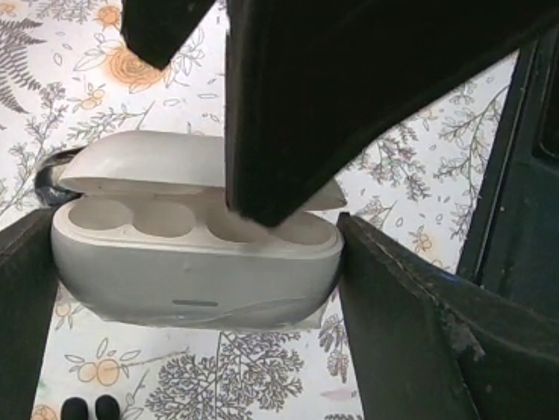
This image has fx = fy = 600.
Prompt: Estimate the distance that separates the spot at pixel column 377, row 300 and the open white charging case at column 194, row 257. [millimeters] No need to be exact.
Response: 38

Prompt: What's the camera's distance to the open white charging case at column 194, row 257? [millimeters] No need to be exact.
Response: 126

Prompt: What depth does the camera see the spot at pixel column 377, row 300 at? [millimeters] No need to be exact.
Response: 123

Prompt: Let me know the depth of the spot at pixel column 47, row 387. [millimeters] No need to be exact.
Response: 284

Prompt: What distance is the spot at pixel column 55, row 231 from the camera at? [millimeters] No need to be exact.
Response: 125

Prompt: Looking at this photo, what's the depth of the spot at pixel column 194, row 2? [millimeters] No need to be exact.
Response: 165

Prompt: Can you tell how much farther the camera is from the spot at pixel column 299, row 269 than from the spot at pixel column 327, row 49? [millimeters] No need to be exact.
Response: 39

